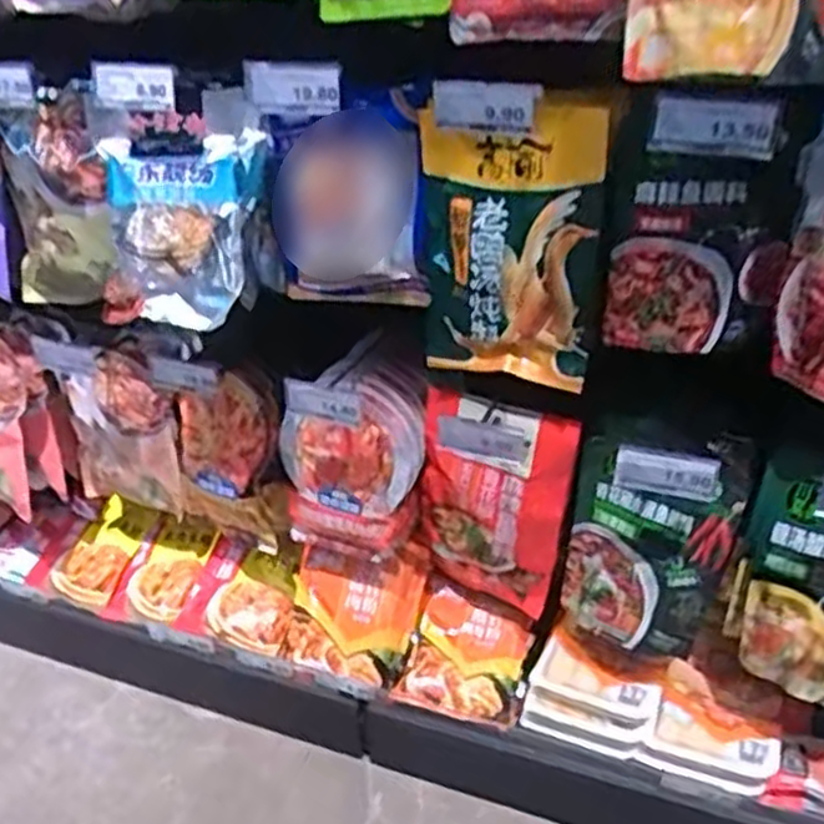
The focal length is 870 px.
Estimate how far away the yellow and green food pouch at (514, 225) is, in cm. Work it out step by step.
Edge pixels: (546, 93), (544, 387)
Actual size ≈ 30.9 cm
Apparent size = √((546 - 544)² + (387 - 93)²) = 294 px
Distance from the camera = focal length · actual size / apparent size = 870 · 30.9 / 294 = 91.4 cm
